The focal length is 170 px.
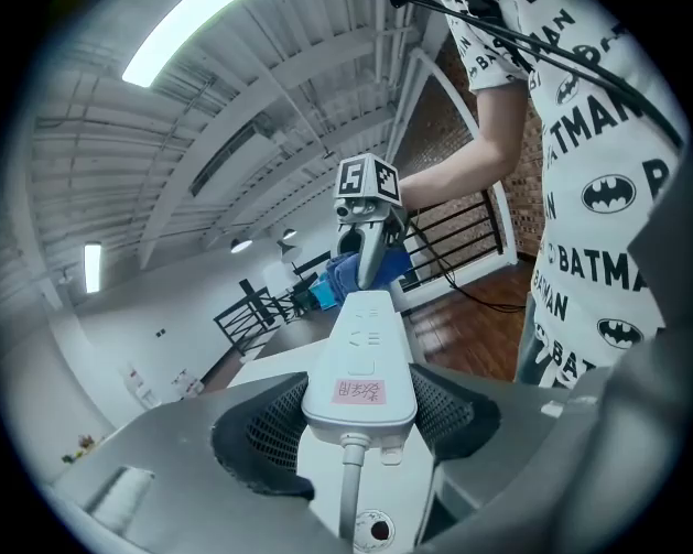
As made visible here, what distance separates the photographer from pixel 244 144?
1.57m

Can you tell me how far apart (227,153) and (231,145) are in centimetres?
11.6

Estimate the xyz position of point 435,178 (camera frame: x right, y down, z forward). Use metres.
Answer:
(0.145, -0.162, 0.231)

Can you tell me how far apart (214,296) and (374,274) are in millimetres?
4555

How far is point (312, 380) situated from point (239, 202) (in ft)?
13.82

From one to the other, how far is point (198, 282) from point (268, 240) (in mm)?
2520

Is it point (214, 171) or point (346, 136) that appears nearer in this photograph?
point (214, 171)

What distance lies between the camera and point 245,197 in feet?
10.22

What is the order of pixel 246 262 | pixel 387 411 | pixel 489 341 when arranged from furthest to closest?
pixel 246 262 → pixel 489 341 → pixel 387 411

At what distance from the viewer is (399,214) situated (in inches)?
9.14

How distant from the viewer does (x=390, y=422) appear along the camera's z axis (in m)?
0.06

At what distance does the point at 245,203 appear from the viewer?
3146 millimetres

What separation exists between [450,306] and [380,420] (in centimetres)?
165.9

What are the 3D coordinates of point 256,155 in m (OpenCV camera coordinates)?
(-1.274, -1.708, 1.885)

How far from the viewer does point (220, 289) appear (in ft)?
11.85

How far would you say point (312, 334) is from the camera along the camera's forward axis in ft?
2.29

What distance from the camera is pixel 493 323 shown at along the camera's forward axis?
0.95 metres

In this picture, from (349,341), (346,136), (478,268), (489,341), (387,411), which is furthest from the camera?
(346,136)

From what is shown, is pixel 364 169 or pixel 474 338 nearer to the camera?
pixel 364 169

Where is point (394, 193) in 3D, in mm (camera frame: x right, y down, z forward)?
(69, -122, 221)

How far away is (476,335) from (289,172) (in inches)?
148.08

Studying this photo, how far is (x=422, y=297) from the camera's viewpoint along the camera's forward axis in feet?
5.70

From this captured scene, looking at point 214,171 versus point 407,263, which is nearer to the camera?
point 407,263
